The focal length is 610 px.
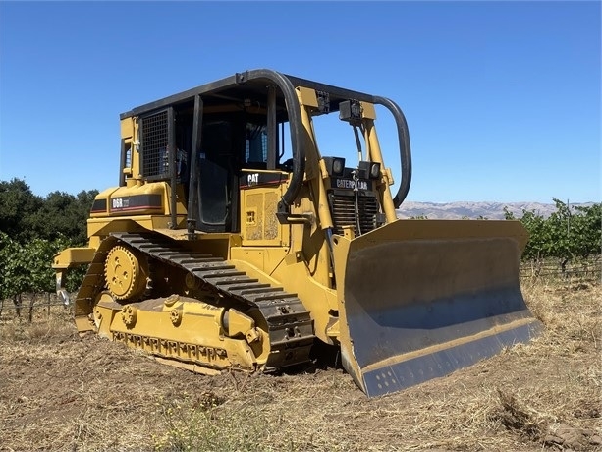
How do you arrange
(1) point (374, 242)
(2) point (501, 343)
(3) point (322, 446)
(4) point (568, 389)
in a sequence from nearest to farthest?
(3) point (322, 446)
(4) point (568, 389)
(1) point (374, 242)
(2) point (501, 343)

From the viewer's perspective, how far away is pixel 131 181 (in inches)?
315

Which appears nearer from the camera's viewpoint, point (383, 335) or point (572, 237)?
point (383, 335)

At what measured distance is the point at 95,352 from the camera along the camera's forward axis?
23.3 feet

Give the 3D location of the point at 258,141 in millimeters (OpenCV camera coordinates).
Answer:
(-516, -1038, 7472)

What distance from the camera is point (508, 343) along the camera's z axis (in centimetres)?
680

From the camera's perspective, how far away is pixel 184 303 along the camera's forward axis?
6.64m

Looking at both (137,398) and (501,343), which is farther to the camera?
(501,343)

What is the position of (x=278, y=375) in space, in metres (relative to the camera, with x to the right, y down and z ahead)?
(-0.21, 1.42, 5.82)

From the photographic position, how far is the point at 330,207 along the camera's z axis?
20.1 feet

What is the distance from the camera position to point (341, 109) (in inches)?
267

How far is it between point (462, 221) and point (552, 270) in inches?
561

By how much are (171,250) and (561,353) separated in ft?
14.5

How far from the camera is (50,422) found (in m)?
4.71

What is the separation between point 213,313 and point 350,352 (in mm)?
1578

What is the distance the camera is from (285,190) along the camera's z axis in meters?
6.29

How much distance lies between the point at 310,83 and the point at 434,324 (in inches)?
111

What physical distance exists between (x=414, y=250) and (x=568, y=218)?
1377 centimetres

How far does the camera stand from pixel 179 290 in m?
7.35

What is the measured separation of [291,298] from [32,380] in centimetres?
273

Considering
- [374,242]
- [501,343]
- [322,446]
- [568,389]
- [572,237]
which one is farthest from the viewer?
[572,237]

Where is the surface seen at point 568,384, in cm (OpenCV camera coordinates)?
(212, 126, 486)

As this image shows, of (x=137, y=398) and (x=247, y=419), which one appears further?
(x=137, y=398)
